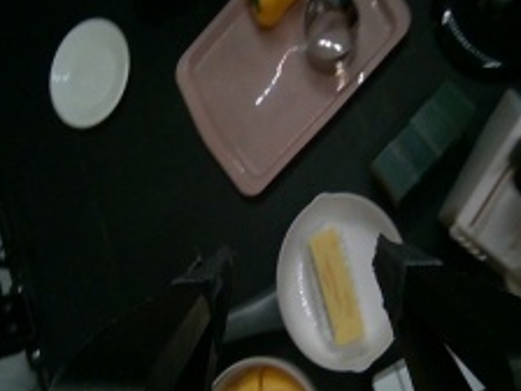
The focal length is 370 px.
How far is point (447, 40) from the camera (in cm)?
36.6
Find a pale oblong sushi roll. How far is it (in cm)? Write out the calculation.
Position in the image: (340, 294)
Edge pixels: (322, 291), (351, 283)
Size in pixels = sqrt((351 - 322)^2 + (291 - 283)^2) = 30 px
Physical size ≈ 2.6 cm
Distance from the camera = focal length * physical size / size in pixels = 370 * 2.6 / 30 = 32.1 cm
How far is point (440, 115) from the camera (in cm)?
33.1
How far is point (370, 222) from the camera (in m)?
0.332
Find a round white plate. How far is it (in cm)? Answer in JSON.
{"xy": [89, 73], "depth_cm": 44.2}
